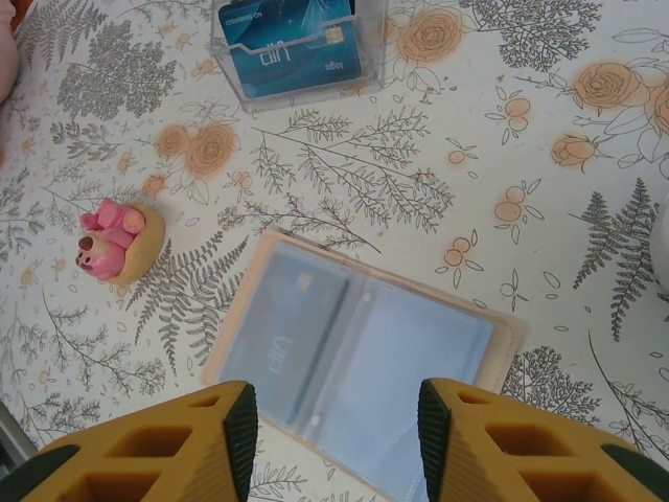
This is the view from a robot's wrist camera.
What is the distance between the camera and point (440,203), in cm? 23 centimeters or so.
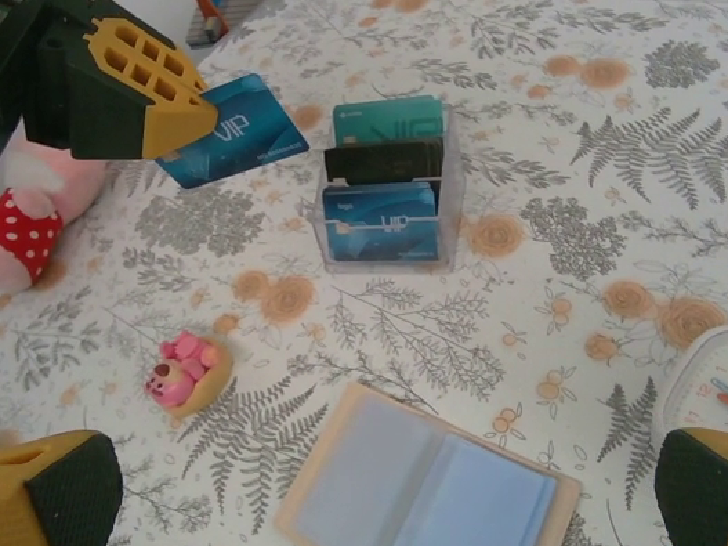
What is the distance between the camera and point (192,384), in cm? 40 centimeters or so.
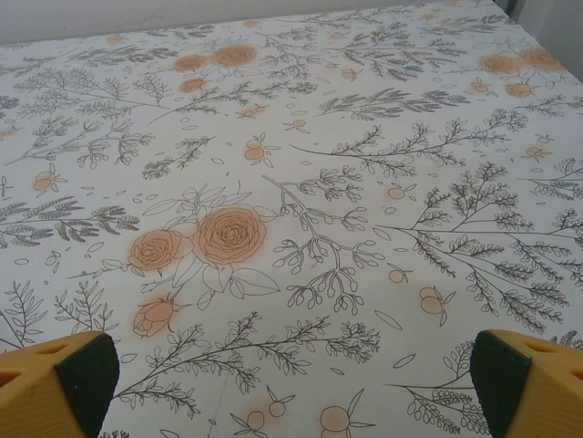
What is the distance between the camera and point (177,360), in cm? 16 centimeters or so.
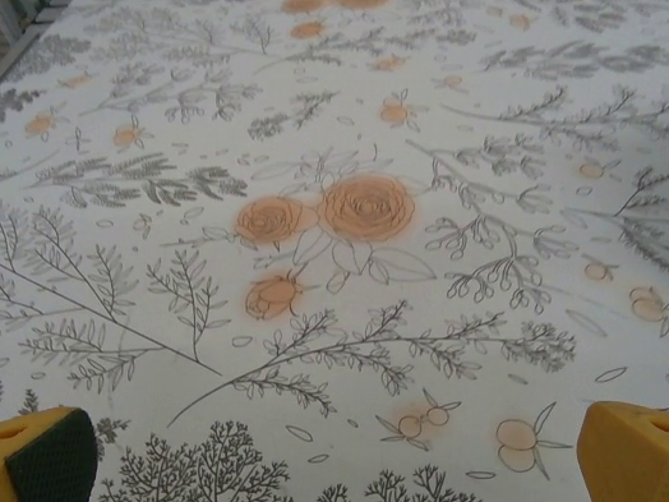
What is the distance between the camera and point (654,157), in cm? 22 centimeters or so.
